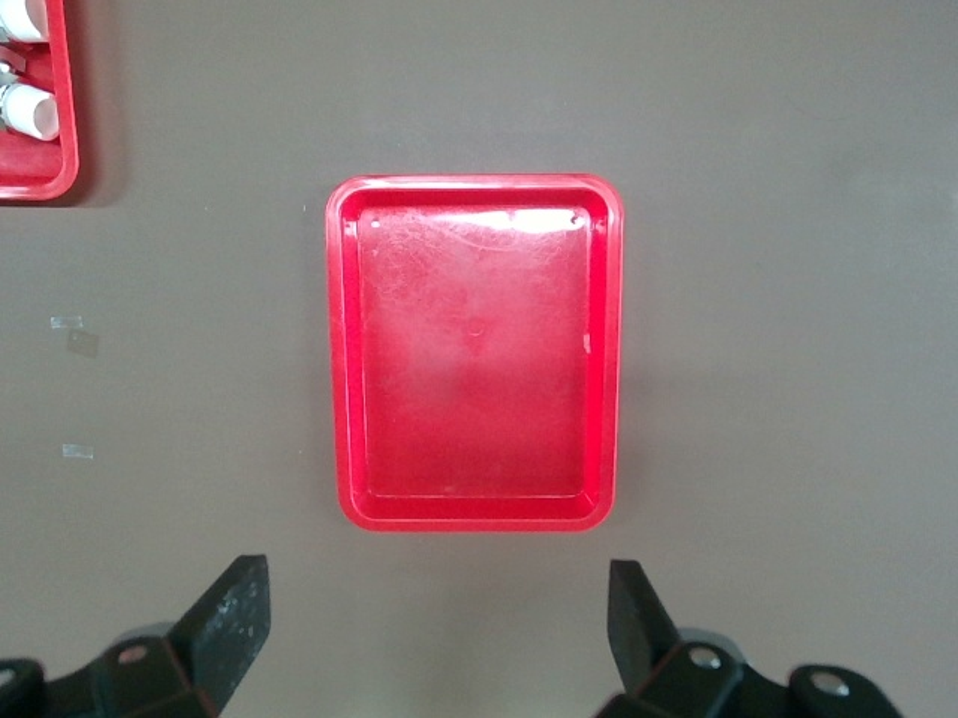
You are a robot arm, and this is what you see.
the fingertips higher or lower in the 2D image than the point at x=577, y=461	lower
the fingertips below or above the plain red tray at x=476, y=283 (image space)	below
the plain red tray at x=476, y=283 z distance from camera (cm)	55
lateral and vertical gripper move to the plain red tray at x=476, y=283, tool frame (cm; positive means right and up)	1, 9
